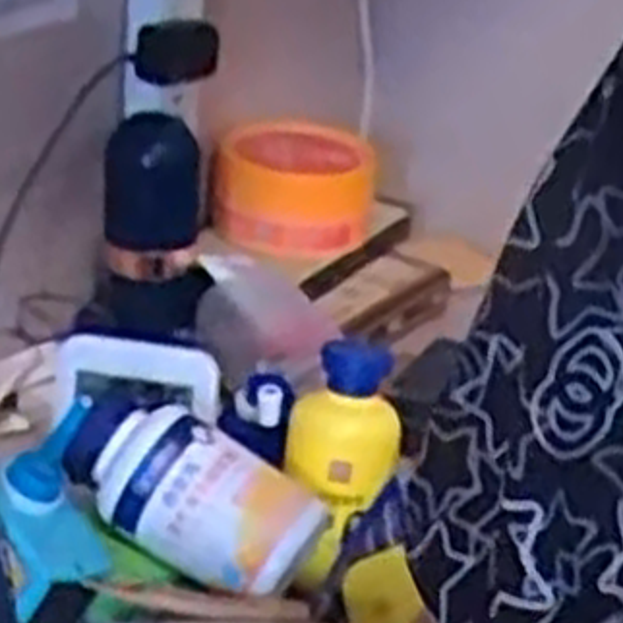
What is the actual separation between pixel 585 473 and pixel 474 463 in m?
0.046

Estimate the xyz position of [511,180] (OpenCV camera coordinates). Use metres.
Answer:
(0.155, -0.101, 1.144)

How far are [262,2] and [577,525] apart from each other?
2.428 ft

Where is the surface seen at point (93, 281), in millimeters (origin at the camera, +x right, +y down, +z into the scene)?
(-141, -19, 954)

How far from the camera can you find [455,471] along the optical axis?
35.6cm

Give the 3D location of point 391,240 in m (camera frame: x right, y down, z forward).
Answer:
(0.058, -0.051, 1.065)

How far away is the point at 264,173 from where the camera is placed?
983mm

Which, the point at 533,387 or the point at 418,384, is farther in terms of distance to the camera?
the point at 418,384

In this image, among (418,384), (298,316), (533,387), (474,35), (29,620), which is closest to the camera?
(533,387)

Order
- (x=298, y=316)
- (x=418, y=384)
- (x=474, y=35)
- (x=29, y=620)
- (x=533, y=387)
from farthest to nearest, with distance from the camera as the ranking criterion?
(x=474, y=35) → (x=298, y=316) → (x=418, y=384) → (x=29, y=620) → (x=533, y=387)

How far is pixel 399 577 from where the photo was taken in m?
0.700

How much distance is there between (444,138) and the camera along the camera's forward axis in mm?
1129

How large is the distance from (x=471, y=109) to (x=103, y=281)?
33.6 centimetres

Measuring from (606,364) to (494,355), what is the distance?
0.051 meters

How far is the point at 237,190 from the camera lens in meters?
0.982

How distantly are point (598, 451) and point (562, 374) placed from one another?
0.071ft

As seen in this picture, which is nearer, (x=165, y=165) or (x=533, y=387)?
(x=533, y=387)

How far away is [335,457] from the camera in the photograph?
28.25 inches

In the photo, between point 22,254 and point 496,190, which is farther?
point 496,190

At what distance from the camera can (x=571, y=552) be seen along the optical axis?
31.2cm

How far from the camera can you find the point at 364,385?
71.8 centimetres

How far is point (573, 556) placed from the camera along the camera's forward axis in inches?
12.27

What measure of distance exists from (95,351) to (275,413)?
9.8cm
